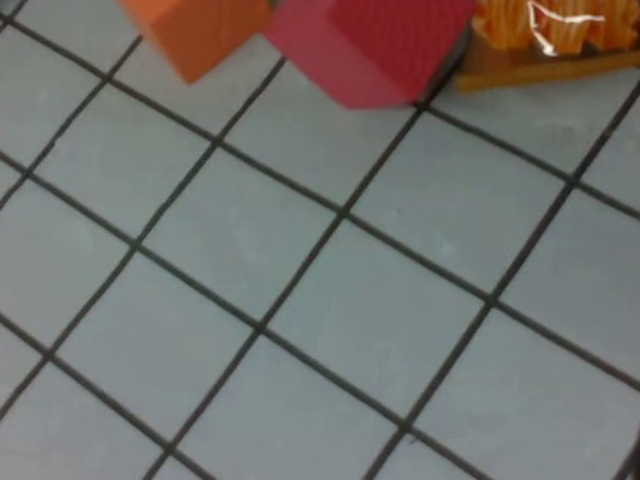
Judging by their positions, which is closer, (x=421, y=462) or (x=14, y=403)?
(x=421, y=462)

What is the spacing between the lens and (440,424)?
0.25 metres

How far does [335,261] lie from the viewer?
0.900 feet

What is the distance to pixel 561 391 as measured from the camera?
0.25m

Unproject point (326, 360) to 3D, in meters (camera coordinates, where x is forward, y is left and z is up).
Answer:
(0.264, -0.002, -0.031)

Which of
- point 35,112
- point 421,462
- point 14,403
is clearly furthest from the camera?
point 35,112

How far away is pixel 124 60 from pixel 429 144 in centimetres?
10.2

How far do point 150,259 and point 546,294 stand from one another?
4.23 inches

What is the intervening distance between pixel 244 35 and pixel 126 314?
91 millimetres

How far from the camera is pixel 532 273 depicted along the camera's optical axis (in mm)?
262

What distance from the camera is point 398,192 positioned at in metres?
0.28

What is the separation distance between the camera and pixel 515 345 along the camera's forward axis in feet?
0.84

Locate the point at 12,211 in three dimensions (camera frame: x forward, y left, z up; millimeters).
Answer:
(303, 91, 8)

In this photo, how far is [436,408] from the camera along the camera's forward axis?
9.99 inches

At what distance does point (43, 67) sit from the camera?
1.058 ft

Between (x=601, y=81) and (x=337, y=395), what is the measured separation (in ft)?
0.36

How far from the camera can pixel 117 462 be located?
26.5 centimetres

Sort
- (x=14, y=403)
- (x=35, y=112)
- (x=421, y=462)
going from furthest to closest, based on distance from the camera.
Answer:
(x=35, y=112) → (x=14, y=403) → (x=421, y=462)

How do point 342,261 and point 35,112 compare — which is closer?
point 342,261

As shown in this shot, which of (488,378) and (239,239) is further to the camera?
(239,239)

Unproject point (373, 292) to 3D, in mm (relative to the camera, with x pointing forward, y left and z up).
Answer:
(269, -14, -14)

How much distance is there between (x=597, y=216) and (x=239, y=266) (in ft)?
0.31
